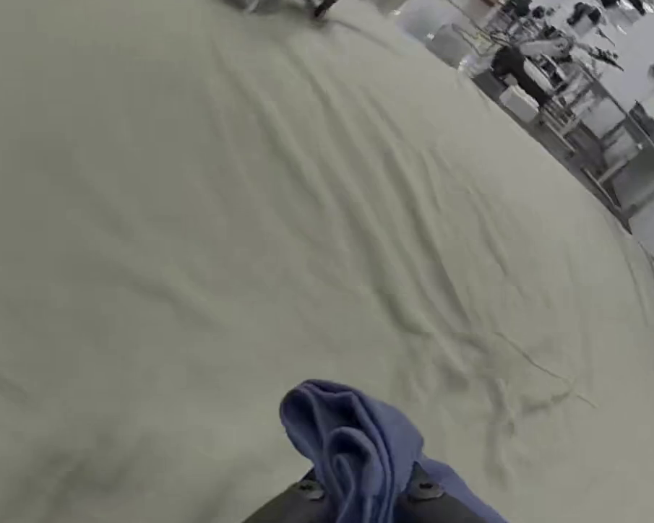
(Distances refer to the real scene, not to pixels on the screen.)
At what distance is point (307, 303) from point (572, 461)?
31.1 centimetres

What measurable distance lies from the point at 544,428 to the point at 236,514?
0.991ft

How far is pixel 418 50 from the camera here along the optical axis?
89.0 centimetres

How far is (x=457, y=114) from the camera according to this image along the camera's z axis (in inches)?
28.86

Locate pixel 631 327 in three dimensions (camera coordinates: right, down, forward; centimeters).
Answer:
(55.1, 11.5, 60.0)

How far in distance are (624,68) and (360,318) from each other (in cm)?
602.8

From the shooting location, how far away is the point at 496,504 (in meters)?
0.262

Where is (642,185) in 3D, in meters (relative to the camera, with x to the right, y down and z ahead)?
(2.956, -0.784, 3.077)

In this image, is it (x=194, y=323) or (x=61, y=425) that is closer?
(x=61, y=425)

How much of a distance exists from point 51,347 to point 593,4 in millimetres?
4400

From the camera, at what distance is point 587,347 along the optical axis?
47.0 centimetres

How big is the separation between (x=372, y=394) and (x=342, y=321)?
0.060 meters

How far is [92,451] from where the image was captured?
175 mm

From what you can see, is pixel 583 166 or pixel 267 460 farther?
pixel 583 166

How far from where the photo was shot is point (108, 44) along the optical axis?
375mm

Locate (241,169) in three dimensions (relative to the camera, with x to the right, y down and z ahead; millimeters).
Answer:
(-75, -81, 350)

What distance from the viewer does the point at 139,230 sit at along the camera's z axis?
0.267 metres

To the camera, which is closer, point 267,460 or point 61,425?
point 61,425

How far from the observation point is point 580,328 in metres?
0.490

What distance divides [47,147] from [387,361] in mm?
314

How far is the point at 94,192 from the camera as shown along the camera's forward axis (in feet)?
0.874

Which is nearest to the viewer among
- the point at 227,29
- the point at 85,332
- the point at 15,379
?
the point at 15,379

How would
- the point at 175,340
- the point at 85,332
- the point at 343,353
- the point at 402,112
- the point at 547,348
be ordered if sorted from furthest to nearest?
the point at 402,112 → the point at 547,348 → the point at 343,353 → the point at 175,340 → the point at 85,332
